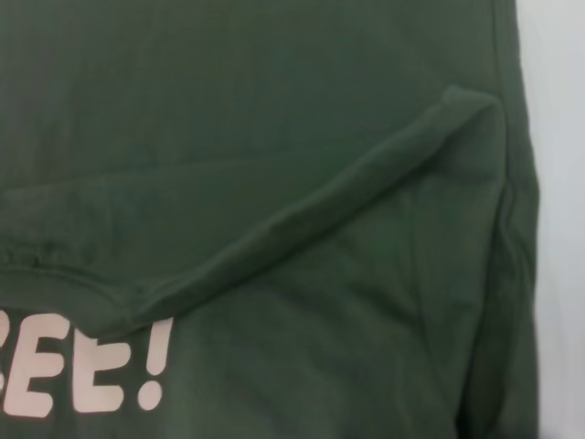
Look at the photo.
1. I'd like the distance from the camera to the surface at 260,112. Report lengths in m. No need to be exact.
~0.30 metres
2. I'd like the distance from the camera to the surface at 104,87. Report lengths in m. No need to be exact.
~0.35 metres
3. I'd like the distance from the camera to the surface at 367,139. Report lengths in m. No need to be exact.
~0.27 metres
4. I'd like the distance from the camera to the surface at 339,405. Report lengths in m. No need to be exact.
~0.23 metres
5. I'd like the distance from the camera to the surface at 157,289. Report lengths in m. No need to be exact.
~0.28 metres
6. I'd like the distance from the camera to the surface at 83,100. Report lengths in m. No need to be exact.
~0.35 metres
